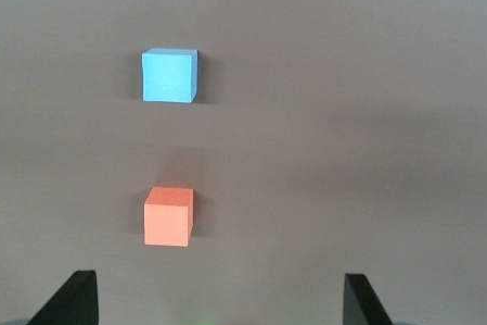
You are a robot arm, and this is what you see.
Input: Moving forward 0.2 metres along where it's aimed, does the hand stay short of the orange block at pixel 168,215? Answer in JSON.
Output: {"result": true}
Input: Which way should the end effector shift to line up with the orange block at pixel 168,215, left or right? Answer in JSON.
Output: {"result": "left"}
